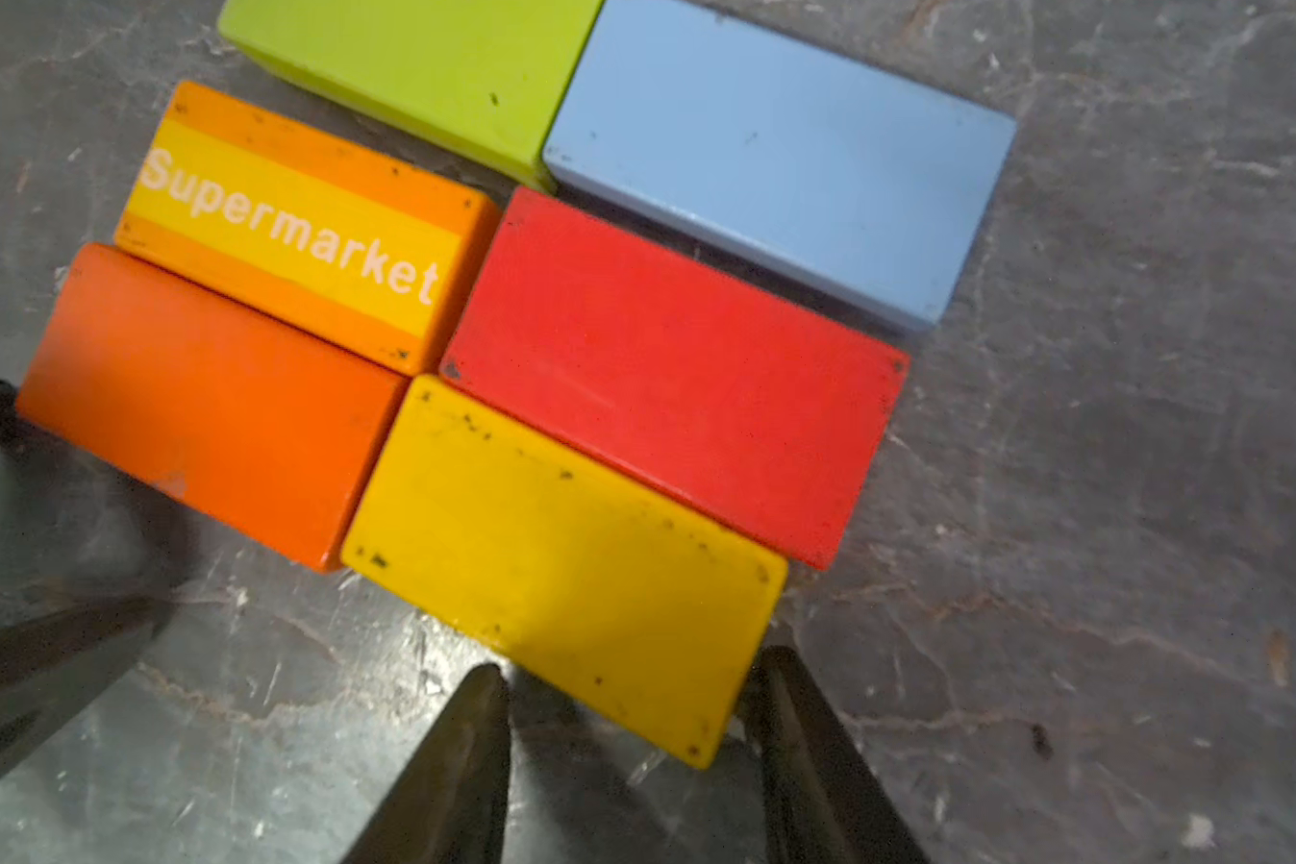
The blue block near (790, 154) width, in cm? ~2.9 cm
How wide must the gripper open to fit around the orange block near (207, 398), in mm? ~29 mm
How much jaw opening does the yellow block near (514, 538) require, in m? ~0.028 m
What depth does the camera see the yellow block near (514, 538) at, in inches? ~3.6 in
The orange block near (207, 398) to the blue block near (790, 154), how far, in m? ~0.095 m
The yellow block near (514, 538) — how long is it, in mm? ~58 mm
